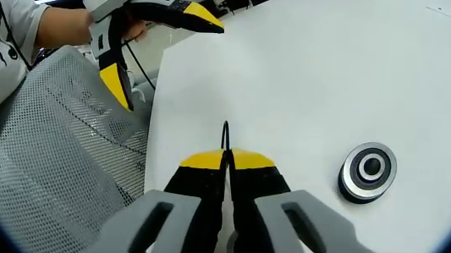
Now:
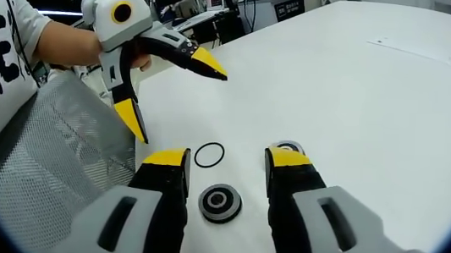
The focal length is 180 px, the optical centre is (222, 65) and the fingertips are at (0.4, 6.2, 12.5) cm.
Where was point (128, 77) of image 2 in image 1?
[117, 44]
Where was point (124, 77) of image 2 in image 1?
[113, 44]
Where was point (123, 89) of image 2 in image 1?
[109, 55]
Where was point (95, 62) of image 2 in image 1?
[88, 36]
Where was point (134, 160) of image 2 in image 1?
[145, 143]
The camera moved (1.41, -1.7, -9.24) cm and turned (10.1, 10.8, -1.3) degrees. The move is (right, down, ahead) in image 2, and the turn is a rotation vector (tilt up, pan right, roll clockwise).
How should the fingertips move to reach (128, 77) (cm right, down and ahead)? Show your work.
Match in image 1: (117, 44)
Lens distortion: large, but it has little effect on this depth
With the camera's turn undone = (117, 44) rotated by (-10.1, -10.8, 1.3) degrees = (66, 72)
Shift in x = 66 − 128 = -62 px
Pixels from centre = 66 − 222 = -156 px
Depth = (focal length × move right − pixels from centre × move ahead) / shift = (180 × 1.41 − (-156) × (-9.24)) / (-62) = (253.8 − 1441.44) / (-62) = -1187.64 / (-62) = 19.2 cm
Right of the camera ≈ -11.1 cm
Down from the camera ≈ 1.4 cm
From the fingertips = (right, down, depth) − fingertips = (-11.1, 1.4, 19.2) − (0.4, 6.2, 12.5) = (-11.5, -4.8, 6.7) cm
Between the fingers? no
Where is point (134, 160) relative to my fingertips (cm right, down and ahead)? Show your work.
Match in image 1: (145, 143)
Lens distortion: too large to triangulate
Depth ≈ 26.1 cm
Right of the camera ≈ -15.8 cm
Down from the camera ≈ 17.0 cm
From the fingertips = (right, down, depth) − fingertips = (-15.8, 17.0, 26.1) − (0.4, 6.2, 12.5) = (-16.2, 10.8, 13.6) cm
Between the fingers? no
